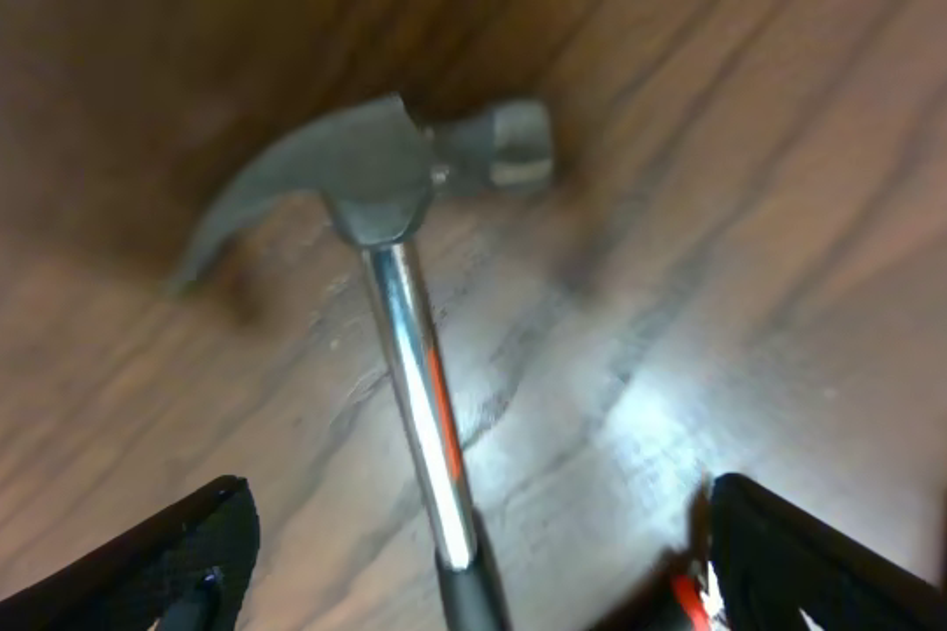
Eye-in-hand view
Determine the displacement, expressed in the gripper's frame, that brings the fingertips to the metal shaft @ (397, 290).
1.4 centimetres left / 3.0 centimetres up / 2.8 centimetres forward
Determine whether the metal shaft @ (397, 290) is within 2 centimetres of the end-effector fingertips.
No
